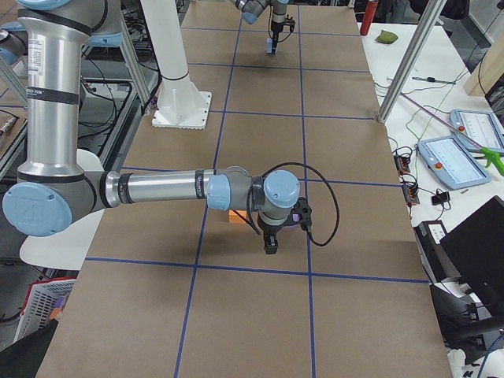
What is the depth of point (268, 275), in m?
1.00
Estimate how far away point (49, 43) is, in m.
0.53
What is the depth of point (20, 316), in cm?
150.6
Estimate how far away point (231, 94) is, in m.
1.56
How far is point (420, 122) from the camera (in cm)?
158.3
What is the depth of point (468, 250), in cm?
89.5
